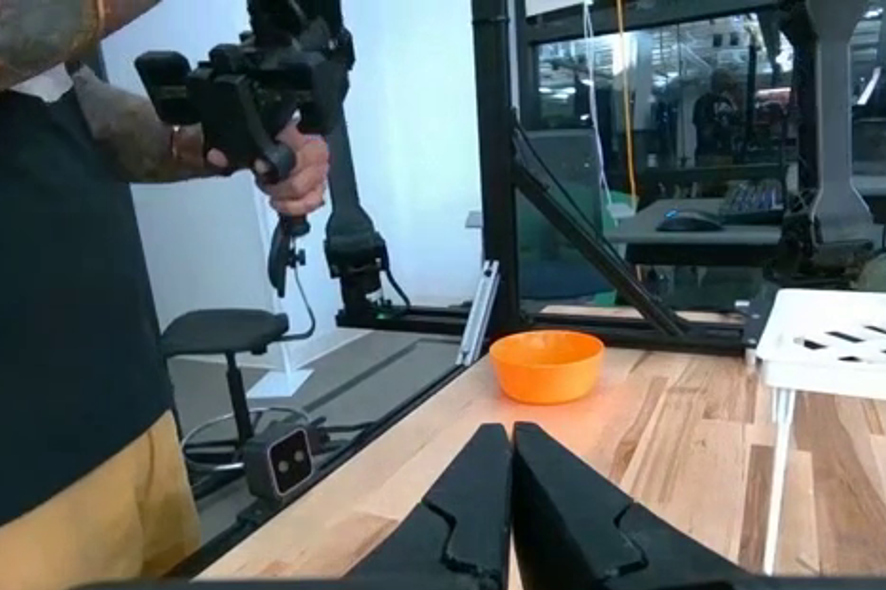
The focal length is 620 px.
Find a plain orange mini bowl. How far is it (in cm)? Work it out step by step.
Location: (530, 368)
Endpoints: (494, 367), (600, 367)
Size in the image = 600 − 494 = 106 px
True size ≈ 10.8 cm
Depth = focal length × true size / size in the image = 620 × 10.8 / 106 = 63.2 cm
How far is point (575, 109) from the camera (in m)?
3.454
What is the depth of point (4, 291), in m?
0.375
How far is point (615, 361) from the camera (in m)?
0.717
